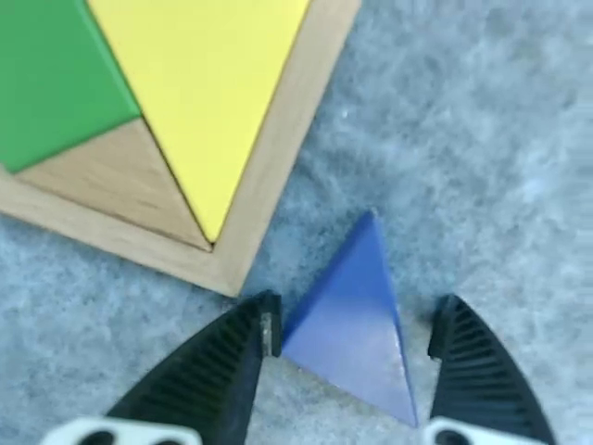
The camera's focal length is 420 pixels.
What is the Euclidean distance between the spot at [542, 330] and the spot at [326, 189]? In centimetres, please. No need to be exact. Tell me briefly.
Best guess: 8 centimeters.
depth of the spot at [326, 189]
In centimetres, please. No need to be exact. Tell me briefly.
I'd estimate 11 centimeters.
Estimate the camera's range to the spot at [542, 330]. In centimetres, please. No need to be exact. Tell me briefly.
It's about 12 centimeters away.
Give the 3D distance separating the spot at [573, 72] and the spot at [151, 321]. In centimetres, please. No need to be exact. Tell me briefly.
Roughly 13 centimeters.
